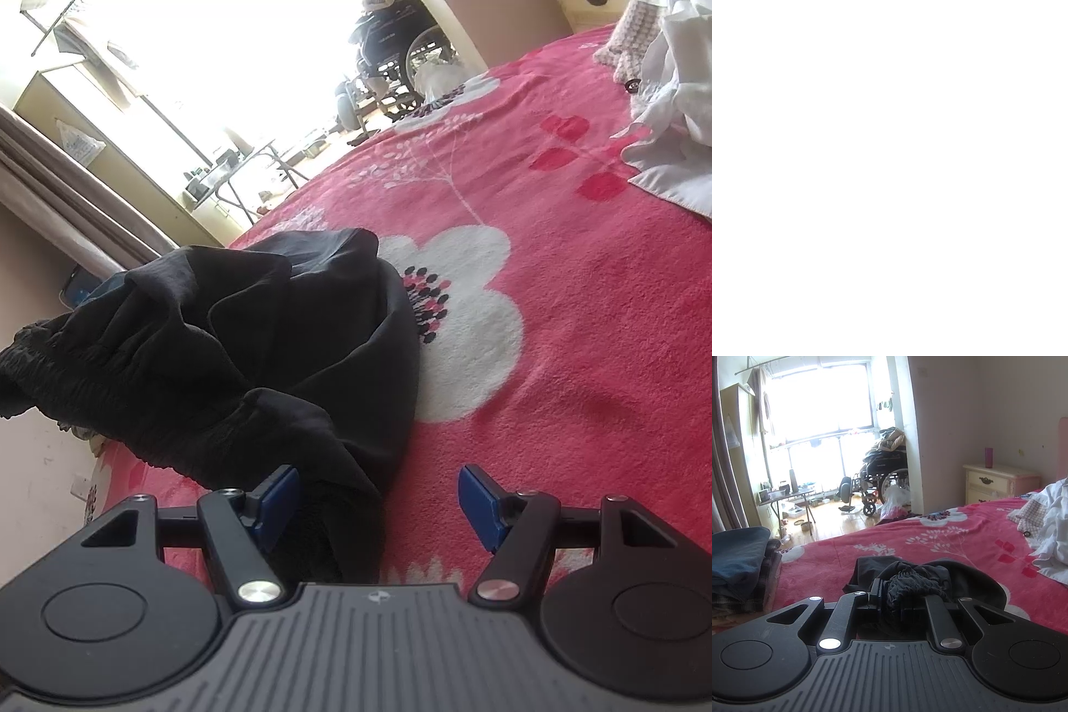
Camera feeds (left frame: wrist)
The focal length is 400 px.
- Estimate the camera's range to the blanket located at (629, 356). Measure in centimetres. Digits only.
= 17.7
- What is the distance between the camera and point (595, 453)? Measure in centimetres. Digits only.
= 16.3
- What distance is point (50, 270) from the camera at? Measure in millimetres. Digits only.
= 1321
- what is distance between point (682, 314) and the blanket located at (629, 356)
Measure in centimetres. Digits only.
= 4.3
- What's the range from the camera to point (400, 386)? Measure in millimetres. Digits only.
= 225
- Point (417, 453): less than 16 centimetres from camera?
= No.
